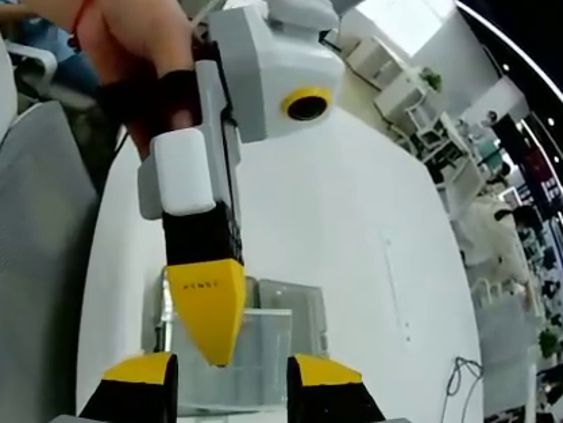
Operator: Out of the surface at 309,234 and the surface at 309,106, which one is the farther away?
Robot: the surface at 309,234
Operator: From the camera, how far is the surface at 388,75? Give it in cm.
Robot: ~416.9 cm
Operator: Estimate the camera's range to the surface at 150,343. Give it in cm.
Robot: ~26.0 cm
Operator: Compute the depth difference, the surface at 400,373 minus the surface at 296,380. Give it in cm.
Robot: ~38.0 cm
